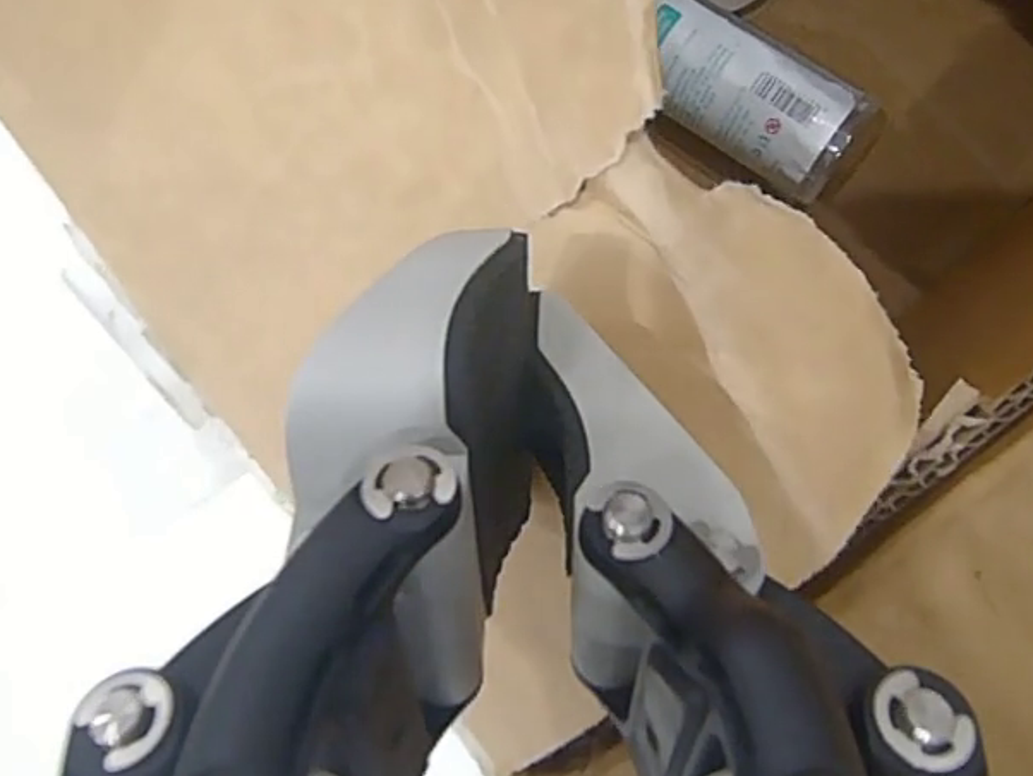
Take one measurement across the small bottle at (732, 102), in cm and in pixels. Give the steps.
Actual size ≈ 3.7 cm
Opposite edges: (708, 144), (770, 38)
Size in pixels = √((770 - 708)² + (144 - 38)²) = 123 px
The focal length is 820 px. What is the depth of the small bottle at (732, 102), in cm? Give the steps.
Depth = focal length · actual size / size in pixels = 820 · 3.7 / 123 = 24.7 cm
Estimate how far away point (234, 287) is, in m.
0.16
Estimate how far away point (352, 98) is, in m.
0.16
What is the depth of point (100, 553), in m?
0.37
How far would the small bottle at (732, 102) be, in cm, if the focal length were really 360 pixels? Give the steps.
Depth = focal length · actual size / size in pixels = 360 · 3.7 / 123 = 10.8 cm
